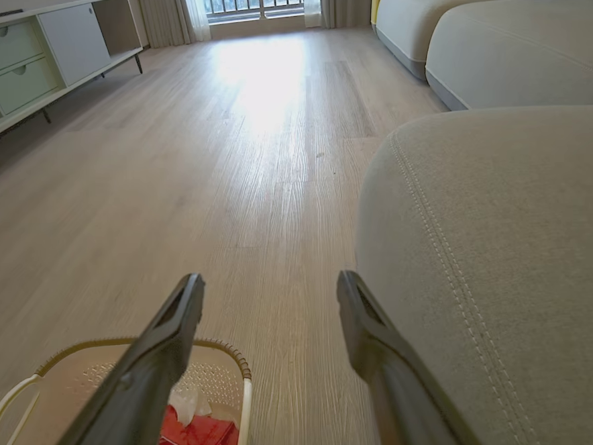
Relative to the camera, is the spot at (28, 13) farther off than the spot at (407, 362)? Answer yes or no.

yes

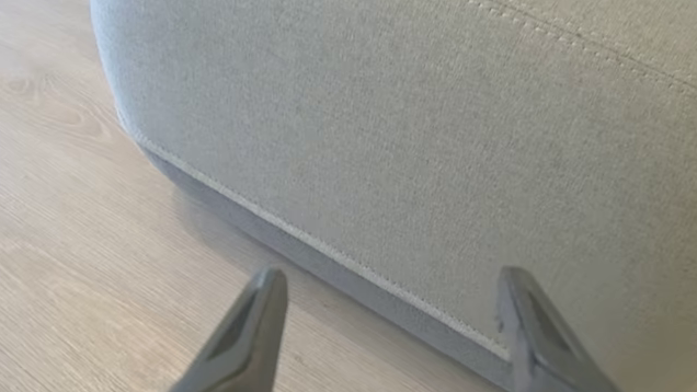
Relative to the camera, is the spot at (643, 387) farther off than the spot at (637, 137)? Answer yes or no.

yes

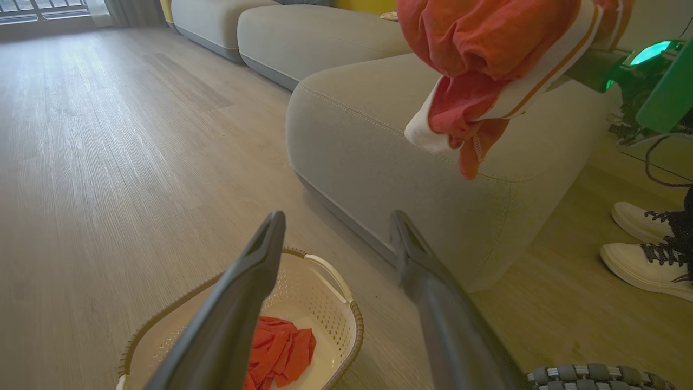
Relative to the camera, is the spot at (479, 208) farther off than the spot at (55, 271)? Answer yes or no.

no

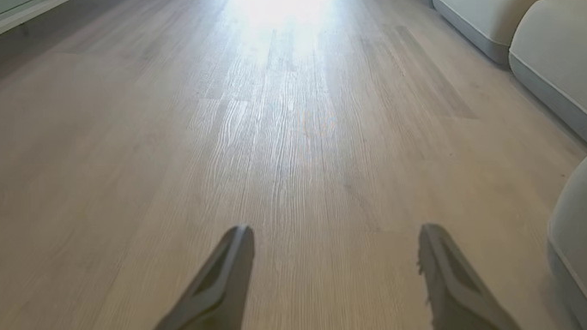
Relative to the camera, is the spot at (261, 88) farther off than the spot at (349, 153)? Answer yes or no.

yes

